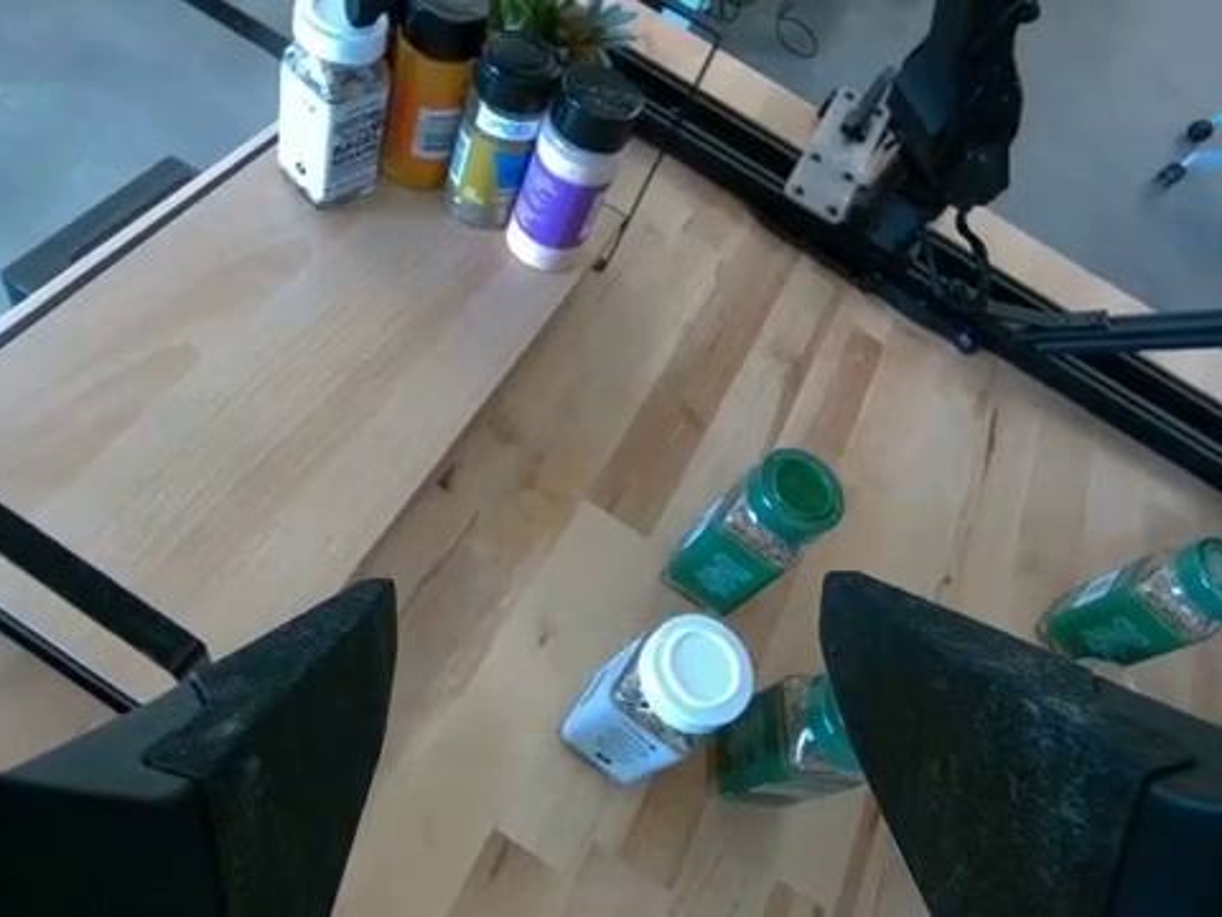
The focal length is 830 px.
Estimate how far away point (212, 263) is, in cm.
43.5
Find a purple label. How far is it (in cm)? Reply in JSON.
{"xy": [556, 205], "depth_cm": 45.7}
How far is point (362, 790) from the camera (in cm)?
9.3
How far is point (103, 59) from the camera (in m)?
1.640
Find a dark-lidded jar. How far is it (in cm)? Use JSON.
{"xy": [777, 510], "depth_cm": 37.9}
